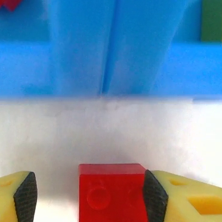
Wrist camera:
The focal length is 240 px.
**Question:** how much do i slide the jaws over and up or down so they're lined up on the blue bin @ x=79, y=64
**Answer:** Left 3 mm / up 55 mm

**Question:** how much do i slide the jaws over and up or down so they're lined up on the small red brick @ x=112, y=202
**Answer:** Right 9 mm / down 9 mm

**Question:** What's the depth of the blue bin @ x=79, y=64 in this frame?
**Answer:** Around 52 mm

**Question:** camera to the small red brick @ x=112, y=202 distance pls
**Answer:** Around 95 mm

